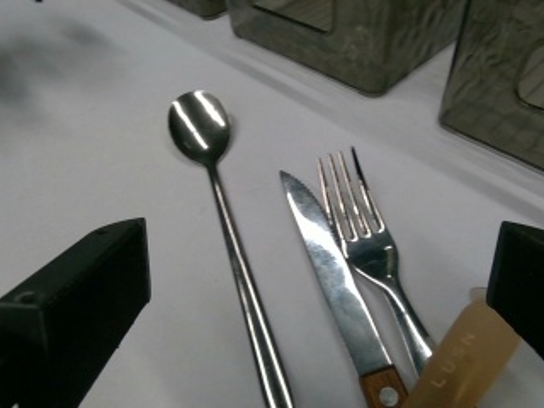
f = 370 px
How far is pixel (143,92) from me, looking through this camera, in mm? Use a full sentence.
Pixel (143,92) sits 268 mm from the camera.
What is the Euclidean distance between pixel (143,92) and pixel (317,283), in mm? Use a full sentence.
The vector from pixel (143,92) to pixel (317,283) has a length of 195 mm.
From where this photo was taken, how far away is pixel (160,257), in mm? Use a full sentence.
In camera coordinates, pixel (160,257) has a depth of 173 mm.
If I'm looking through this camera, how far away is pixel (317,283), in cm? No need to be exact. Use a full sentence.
From where the picture was taken, pixel (317,283) is about 15 cm away.
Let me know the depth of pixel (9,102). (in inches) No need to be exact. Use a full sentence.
Pixel (9,102) lies at roughly 11 in from the camera.
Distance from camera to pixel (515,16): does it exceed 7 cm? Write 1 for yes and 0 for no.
1
